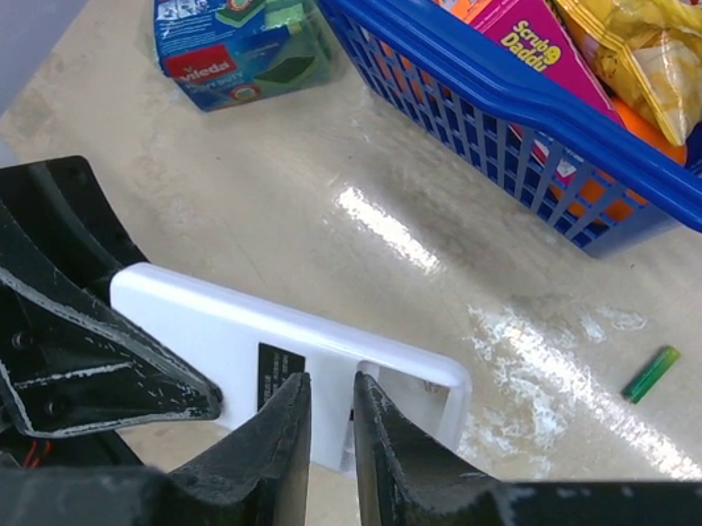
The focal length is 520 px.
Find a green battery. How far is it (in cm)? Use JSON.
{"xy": [663, 360], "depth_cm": 33.3}
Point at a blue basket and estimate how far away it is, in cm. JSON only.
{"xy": [484, 103], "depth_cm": 18.3}
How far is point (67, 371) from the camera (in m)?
0.194
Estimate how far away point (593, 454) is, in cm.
34.5
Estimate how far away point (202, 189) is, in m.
0.446
